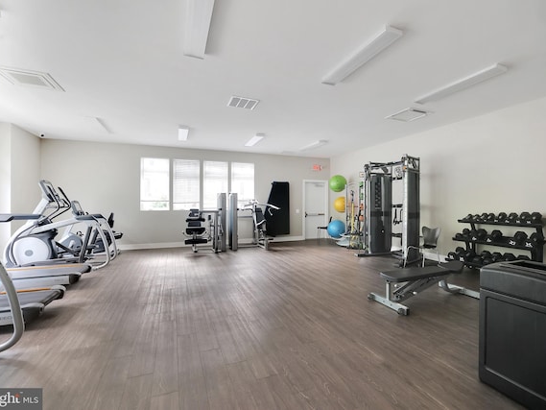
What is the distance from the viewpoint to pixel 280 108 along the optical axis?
4.59 meters

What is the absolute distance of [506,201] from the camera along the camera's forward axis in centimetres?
443

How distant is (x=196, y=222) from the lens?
23.7ft

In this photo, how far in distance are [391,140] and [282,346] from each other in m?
6.06

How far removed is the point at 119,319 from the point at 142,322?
287 millimetres

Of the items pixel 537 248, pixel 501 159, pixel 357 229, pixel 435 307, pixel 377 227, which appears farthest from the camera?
pixel 357 229

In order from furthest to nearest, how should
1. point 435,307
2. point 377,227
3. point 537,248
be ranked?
1. point 377,227
2. point 537,248
3. point 435,307

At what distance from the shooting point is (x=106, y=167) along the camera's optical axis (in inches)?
287

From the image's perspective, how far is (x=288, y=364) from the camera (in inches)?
80.9

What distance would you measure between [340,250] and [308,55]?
531 cm

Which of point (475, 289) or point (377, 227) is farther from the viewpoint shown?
point (377, 227)

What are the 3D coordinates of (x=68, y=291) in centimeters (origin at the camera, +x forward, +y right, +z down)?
(387, -284, 120)

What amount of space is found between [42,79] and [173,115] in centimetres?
181

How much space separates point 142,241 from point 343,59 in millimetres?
6837

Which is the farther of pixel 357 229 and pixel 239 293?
pixel 357 229

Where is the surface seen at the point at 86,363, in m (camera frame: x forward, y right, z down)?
(2.12, -1.42, 1.21)

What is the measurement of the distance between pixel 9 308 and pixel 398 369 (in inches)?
144

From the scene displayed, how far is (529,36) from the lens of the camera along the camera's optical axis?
251 centimetres

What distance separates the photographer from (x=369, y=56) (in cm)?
283

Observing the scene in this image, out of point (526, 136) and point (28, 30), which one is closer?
point (28, 30)

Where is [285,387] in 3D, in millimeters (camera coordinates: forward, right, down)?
(1801, 88, 1218)

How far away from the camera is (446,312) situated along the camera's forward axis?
9.79ft

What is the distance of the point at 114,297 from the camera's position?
3640 mm
